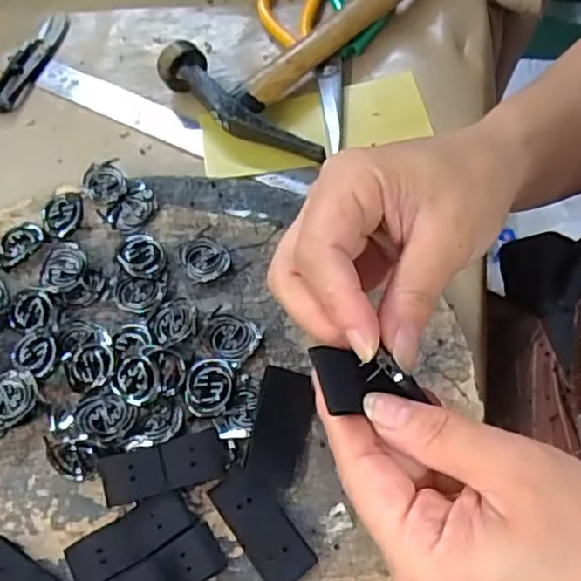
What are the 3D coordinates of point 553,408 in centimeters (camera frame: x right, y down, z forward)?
(15.5, 7.0, 35.9)

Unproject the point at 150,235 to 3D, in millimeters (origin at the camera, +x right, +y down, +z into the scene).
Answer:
(-84, -34, 414)

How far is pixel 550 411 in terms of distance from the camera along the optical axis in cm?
36.0

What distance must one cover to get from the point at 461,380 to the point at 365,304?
0.146 meters

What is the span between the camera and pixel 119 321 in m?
0.389

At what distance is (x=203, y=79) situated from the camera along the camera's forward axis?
1.510ft

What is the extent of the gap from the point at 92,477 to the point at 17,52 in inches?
13.75

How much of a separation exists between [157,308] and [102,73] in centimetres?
23.2

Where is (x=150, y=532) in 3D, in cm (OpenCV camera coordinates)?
(-6.7, 12.0, 32.4)

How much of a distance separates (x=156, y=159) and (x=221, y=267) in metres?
0.121

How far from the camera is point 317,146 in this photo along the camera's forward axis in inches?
16.81

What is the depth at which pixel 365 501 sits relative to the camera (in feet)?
0.654

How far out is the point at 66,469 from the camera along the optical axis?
34.6cm

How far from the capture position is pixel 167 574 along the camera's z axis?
31.3 cm

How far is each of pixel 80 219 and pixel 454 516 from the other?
318mm

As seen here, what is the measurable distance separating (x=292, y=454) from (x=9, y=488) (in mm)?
150

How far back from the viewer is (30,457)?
36.1 cm

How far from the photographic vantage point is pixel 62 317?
15.38 inches
